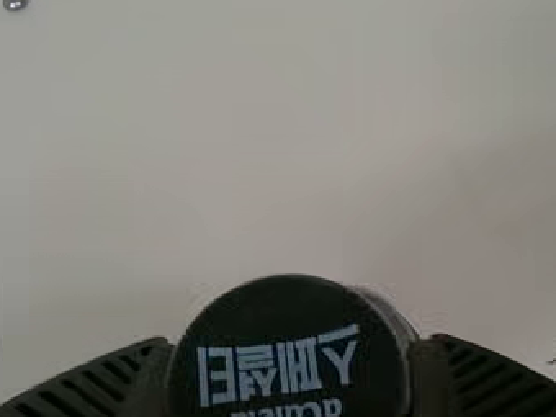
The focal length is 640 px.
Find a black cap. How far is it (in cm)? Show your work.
Position in the image: (286, 375)
Edges: (169, 390), (406, 390)
Apparent span = 406 - 169 = 237 px
Real span ≈ 3.9 cm
Depth = focal length × real span / apparent span = 640 × 3.9 / 237 = 10.5 cm
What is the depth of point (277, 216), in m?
0.295
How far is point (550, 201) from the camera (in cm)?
28.6
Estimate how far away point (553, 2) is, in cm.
32.4
